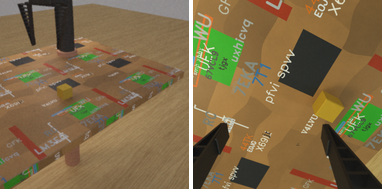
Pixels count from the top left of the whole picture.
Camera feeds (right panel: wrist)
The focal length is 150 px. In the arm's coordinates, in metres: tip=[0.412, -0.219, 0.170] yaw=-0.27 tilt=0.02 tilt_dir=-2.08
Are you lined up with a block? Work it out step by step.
Block: pixel (327, 106)
Going straight down, the gripper lands at: (281, 79)
Gap right in the image: about 0.072 m
Gap up in the image: about -0.033 m
Image right, in the arm's axes = (cos(yaw), sin(yaw)) = (cos(-0.27), sin(-0.27)) = (0.964, -0.267)
Image up, in the arm's axes = (-sin(yaw), cos(yaw)) = (0.267, 0.964)
Move = gap right * image right + gap up * image up = 0.072 * (0.964, -0.267) + (-0.033) * (0.267, 0.964) = (0.061, -0.051) m
New position = tip + move = (0.412, -0.219) + (0.061, -0.051) = (0.473, -0.270) m
Length of the move = sqrt(0.061^2 + (-0.051)^2) = 0.080 m
Lined up (within 0.02 m)? 0.080 >= 0.02, so no
